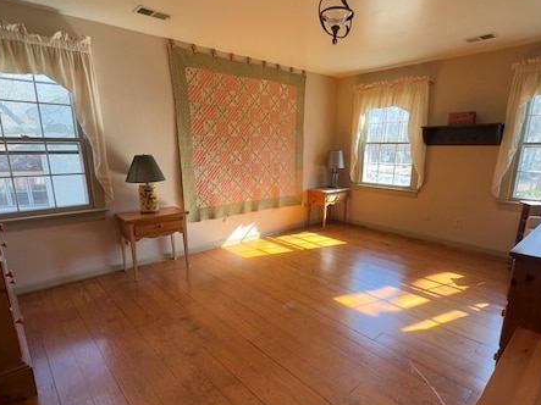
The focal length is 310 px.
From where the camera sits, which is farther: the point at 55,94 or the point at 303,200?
the point at 303,200

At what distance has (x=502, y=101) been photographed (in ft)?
11.4

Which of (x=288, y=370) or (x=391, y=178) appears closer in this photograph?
(x=288, y=370)

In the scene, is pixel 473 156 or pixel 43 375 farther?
pixel 473 156

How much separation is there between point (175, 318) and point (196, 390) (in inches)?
31.3

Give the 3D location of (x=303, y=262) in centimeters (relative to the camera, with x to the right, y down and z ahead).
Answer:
(38, 70, 344)

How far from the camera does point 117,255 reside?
3254 millimetres

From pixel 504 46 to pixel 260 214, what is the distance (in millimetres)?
3435

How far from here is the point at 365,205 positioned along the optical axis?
4.91 meters

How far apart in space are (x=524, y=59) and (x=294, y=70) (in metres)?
2.63

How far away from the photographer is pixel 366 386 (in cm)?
161

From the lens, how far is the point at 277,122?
4.33 m

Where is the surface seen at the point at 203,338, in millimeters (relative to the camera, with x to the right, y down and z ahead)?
(-452, 939, 2070)

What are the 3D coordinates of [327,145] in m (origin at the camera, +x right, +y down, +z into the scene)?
(0.97, -0.91, 5.15)

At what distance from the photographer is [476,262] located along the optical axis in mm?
3377

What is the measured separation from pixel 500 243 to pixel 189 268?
362cm

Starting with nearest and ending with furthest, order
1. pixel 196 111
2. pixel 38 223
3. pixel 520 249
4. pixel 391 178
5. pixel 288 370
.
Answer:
pixel 520 249 < pixel 288 370 < pixel 38 223 < pixel 196 111 < pixel 391 178

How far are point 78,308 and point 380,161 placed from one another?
418 centimetres

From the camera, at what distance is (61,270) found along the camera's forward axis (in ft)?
9.60

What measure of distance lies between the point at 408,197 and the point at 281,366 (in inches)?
134

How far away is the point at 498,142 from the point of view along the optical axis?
3.46 m

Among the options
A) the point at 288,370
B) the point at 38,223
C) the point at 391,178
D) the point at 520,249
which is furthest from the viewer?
the point at 391,178

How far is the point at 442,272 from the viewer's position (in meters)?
3.12
